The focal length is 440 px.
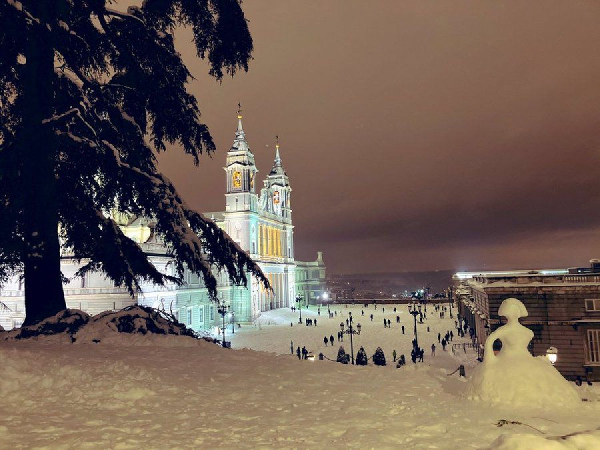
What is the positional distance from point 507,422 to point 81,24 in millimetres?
10511

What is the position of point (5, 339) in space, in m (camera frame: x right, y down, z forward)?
(-5.44, 2.12, 8.12)

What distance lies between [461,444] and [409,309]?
56533mm

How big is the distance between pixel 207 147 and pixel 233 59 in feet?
7.18

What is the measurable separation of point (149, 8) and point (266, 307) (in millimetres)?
56574

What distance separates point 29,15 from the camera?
7.94 m

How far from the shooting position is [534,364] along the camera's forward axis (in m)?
5.56

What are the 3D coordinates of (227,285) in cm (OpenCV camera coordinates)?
(-882, 730, 5309)

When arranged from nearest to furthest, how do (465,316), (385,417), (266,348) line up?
1. (385,417)
2. (266,348)
3. (465,316)

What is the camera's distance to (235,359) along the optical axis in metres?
7.91

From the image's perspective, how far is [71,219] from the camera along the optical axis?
365 inches

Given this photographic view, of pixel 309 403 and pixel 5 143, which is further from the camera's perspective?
pixel 5 143

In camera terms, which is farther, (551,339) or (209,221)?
(551,339)

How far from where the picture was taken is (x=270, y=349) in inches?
1289

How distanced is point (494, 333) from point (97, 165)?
8083mm

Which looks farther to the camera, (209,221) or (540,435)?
(209,221)

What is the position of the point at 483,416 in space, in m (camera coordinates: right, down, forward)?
(2.10, 2.19, 5.04)

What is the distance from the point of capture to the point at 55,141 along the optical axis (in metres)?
8.91

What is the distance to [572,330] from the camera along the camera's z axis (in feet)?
67.7

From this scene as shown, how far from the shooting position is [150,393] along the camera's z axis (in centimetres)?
561

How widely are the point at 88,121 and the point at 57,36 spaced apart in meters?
1.77

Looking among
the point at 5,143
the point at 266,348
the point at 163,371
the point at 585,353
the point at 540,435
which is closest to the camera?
the point at 540,435

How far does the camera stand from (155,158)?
1028cm
